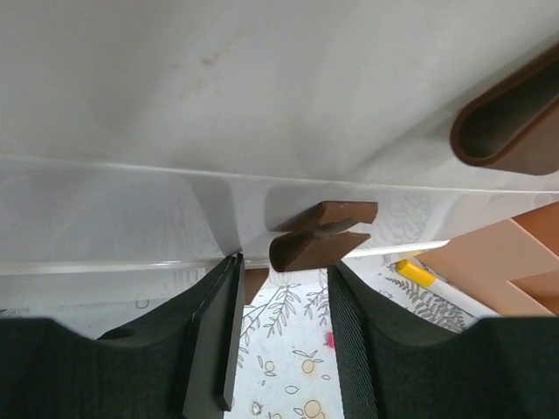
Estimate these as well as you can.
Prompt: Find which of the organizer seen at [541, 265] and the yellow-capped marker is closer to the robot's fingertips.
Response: yellow-capped marker

